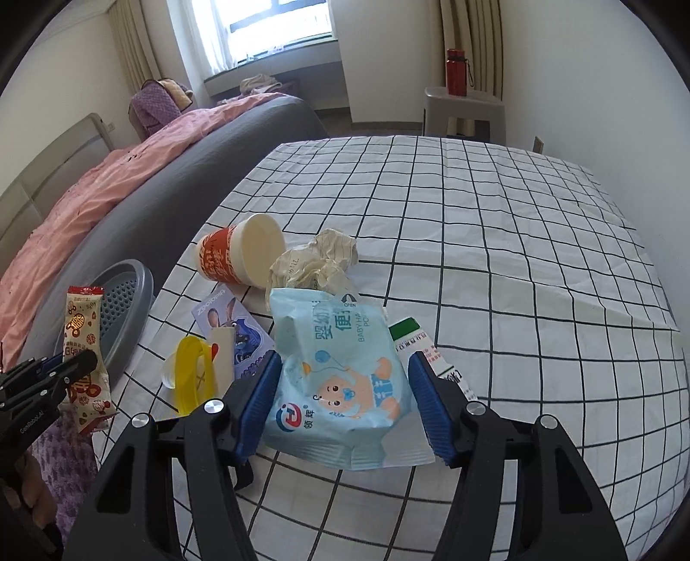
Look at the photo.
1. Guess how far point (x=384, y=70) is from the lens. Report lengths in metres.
Roughly 1.323 m.
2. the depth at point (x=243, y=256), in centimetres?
That's 21.2 cm.
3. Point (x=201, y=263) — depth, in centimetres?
24.1 cm from the camera.
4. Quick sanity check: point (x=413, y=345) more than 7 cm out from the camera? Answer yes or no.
Yes
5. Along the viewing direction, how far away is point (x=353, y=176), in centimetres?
38.0 cm or so.
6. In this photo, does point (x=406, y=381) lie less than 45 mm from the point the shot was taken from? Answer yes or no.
No
